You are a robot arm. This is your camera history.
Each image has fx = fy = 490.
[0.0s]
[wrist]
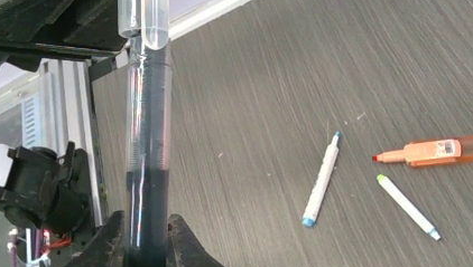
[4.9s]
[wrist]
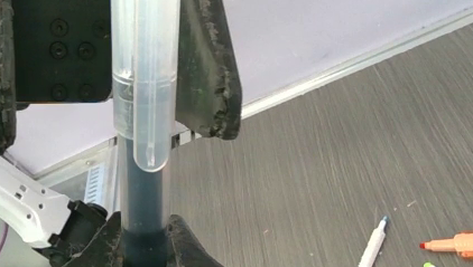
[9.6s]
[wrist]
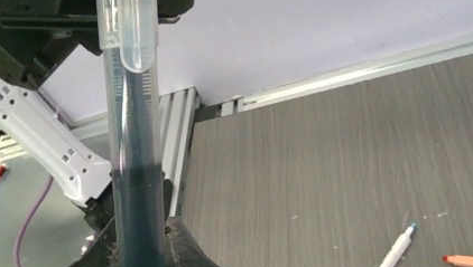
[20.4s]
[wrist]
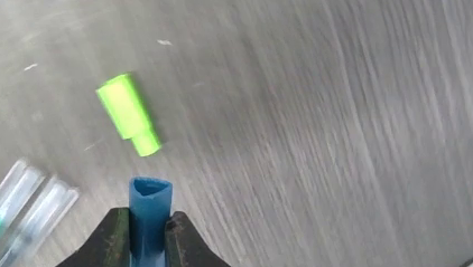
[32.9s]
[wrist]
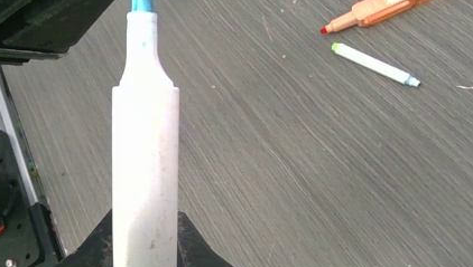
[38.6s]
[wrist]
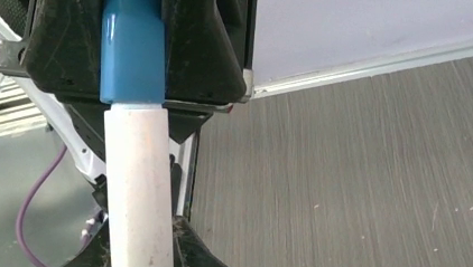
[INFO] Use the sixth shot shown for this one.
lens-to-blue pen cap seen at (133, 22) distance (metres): 0.100
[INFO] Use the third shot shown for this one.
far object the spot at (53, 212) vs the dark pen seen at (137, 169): spot at (53, 212)
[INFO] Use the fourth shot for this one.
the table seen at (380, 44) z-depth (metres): 0.219
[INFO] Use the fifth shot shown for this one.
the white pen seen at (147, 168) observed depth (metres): 0.088
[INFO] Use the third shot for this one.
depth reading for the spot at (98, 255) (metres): 0.102
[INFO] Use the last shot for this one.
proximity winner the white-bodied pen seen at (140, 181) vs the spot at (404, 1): white-bodied pen seen at (140, 181)
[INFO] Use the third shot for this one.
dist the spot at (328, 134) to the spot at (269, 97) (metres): 0.153
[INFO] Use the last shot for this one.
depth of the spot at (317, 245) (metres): 0.584
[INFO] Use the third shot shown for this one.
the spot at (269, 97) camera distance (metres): 0.836
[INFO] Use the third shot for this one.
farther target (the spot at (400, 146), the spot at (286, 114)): spot at (286, 114)
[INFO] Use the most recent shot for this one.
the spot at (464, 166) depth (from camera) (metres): 0.608
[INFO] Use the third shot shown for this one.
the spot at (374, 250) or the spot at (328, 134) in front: spot at (374, 250)
